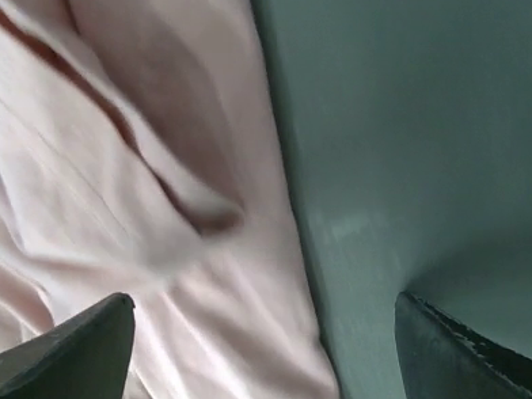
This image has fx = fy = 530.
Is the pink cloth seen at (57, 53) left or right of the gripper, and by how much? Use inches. Left: 2.3 inches.
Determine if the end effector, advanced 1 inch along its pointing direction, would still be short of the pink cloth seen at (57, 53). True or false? True.
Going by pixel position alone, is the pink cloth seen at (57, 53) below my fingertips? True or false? False.
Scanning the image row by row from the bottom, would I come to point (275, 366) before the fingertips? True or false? True.
